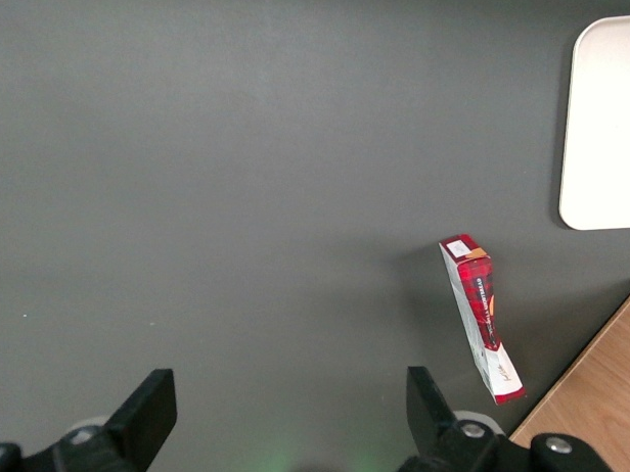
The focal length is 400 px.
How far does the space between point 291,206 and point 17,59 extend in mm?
421

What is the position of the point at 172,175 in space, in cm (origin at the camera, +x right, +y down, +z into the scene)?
(-20.5, -8.7, 57.1)

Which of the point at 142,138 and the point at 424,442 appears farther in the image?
the point at 142,138

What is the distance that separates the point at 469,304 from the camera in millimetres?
489

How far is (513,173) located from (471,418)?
1.661 ft

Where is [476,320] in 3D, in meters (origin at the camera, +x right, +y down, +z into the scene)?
(0.203, 0.106, 0.495)

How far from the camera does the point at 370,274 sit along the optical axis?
59.0 cm

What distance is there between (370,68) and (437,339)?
0.407 meters

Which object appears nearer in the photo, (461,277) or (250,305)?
(461,277)

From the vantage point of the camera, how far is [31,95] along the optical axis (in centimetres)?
55.5

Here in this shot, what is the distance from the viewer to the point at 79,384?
0.667 m

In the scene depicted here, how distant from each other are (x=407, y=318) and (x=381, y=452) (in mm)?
253

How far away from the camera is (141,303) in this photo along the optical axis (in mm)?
624

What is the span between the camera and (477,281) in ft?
1.546

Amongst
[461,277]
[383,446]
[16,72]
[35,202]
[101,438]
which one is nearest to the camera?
[101,438]

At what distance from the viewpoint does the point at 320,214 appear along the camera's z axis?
57.3 cm

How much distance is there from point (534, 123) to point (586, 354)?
13.85 inches

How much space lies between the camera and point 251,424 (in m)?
0.668

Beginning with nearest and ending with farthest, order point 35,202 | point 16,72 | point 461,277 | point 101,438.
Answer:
point 101,438 < point 461,277 < point 16,72 < point 35,202

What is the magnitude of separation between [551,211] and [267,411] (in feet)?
1.765

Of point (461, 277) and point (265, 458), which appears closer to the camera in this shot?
point (461, 277)

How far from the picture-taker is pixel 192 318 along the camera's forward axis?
24.59 inches

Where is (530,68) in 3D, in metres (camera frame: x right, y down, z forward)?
(0.277, -0.215, 0.511)
